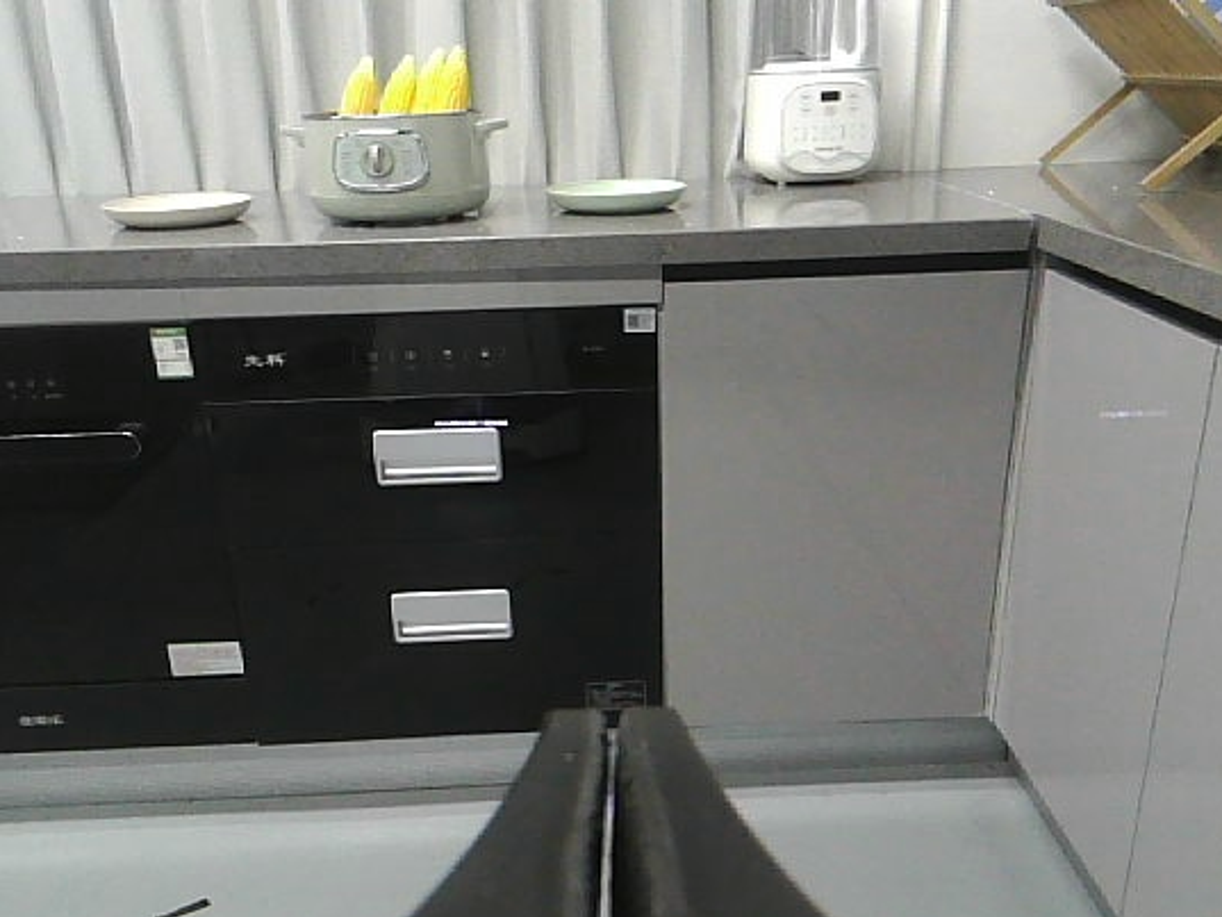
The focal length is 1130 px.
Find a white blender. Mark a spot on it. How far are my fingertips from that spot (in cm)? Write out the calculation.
Where the fingertips would meet: at (611, 795), depth ≈ 12.0 cm
White blender: at (813, 46), depth ≈ 180.3 cm
Ahead = object depth - fingertip depth = 180.3 - 12.0 = 168.3 cm
Right of the fingertips ≈ 32.2 cm
Down from the fingertips ≈ -77.5 cm
Distance = √(ahead² + right² + down²) = √(168.3² + 32.2² + (-77.5)²) = 188.1 cm
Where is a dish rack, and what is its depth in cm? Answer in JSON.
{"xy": [1173, 51], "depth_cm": 157.8}
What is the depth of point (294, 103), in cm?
189.9
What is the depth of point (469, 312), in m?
1.43
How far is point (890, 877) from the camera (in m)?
1.50
